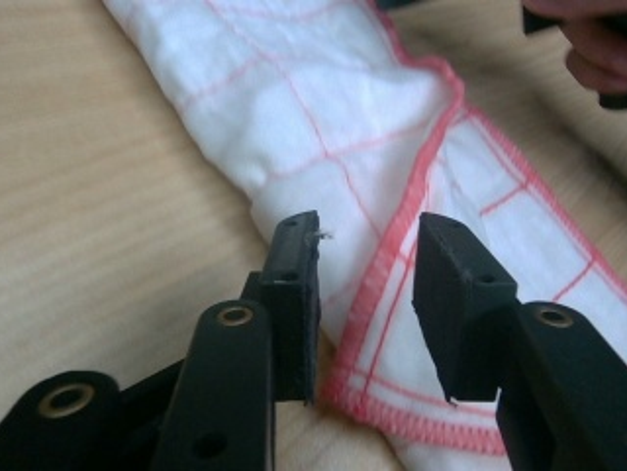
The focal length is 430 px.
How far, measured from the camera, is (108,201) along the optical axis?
14.1cm

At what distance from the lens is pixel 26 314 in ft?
0.39

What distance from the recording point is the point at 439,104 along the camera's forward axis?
0.20 metres

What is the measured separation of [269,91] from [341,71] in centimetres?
4.0

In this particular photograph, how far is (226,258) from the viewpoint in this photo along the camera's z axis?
143mm

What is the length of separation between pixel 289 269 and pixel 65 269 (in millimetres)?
83

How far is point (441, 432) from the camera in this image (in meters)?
0.13

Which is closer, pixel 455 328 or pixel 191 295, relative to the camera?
pixel 455 328

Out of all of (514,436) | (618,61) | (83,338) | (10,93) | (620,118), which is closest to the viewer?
(514,436)

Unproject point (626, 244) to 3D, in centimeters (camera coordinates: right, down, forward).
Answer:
(16.0, 0.5, 21.0)

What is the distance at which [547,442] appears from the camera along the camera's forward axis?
60 millimetres

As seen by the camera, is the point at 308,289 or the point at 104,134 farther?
the point at 104,134

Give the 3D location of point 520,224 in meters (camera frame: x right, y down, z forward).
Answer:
(0.096, -0.005, 0.194)

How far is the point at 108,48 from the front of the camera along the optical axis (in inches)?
6.87

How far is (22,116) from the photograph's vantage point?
148 mm

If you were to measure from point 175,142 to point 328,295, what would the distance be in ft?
0.27

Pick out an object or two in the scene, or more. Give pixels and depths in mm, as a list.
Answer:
- cloth (343, 148): 168 mm

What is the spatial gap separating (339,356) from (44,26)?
0.17 metres
